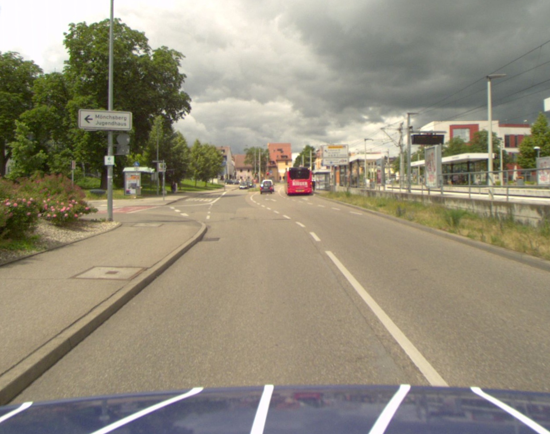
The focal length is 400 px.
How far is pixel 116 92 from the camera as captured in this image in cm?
4783

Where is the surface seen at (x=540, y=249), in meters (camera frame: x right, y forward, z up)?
(5.44, 8.45, -0.63)

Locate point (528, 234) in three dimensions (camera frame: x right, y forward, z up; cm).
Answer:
(647, 1047, -41)

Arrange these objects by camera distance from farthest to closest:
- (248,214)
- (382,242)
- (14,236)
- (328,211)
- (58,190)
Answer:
(328,211), (248,214), (58,190), (382,242), (14,236)

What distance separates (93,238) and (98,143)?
3147 centimetres

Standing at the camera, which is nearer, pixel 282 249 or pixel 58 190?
pixel 282 249

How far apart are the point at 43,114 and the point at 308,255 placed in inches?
1538

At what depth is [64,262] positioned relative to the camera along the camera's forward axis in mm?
7999

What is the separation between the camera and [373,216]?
1731cm

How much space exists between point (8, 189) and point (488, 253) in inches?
392

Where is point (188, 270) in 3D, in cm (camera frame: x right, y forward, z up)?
(-169, 788, -100)

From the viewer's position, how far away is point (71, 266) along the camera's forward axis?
7598 millimetres

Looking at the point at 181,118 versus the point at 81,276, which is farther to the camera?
the point at 181,118

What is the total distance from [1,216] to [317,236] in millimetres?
7803

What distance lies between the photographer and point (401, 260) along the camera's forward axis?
8.43 metres

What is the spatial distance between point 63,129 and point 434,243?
143 ft

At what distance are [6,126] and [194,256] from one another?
43.2 metres

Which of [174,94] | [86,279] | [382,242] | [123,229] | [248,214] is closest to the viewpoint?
[86,279]

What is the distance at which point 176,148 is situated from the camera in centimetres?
5272

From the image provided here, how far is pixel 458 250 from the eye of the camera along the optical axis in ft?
30.4

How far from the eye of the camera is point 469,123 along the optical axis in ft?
257

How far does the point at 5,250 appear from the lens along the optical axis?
6.89m

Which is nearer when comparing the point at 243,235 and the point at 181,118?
the point at 243,235
